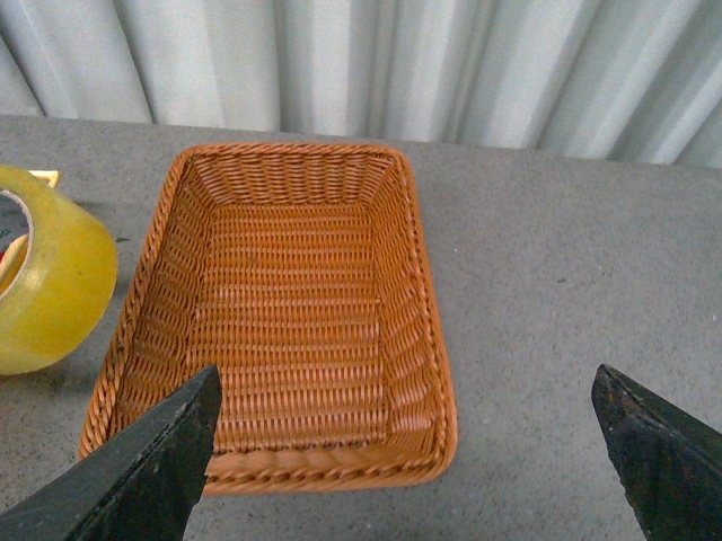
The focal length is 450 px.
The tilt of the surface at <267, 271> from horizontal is 2°.
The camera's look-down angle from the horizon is 50°.
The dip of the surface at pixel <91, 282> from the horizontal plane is 74°.
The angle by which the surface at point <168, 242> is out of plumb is 22°.
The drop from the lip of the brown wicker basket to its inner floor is 56 mm.
